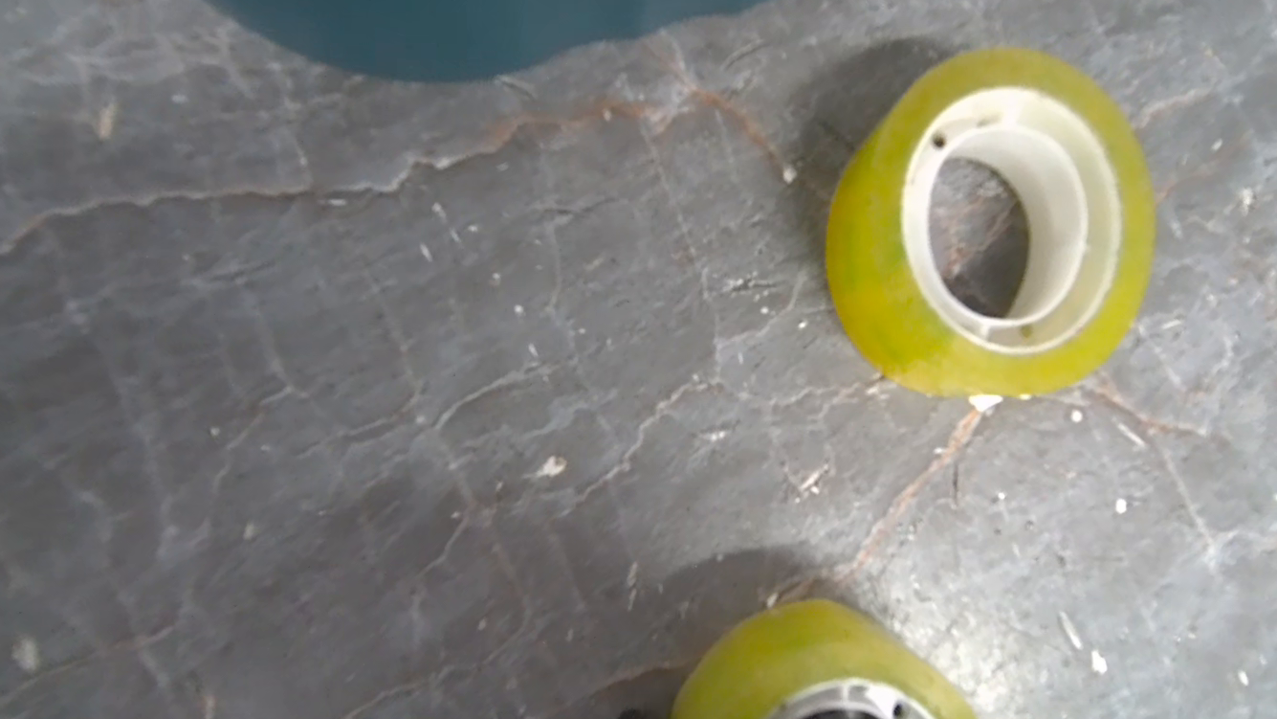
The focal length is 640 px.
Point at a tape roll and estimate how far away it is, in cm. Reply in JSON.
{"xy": [1008, 109], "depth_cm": 9.5}
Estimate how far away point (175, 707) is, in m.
0.088
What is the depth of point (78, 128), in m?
0.087
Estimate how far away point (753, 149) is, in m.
0.103
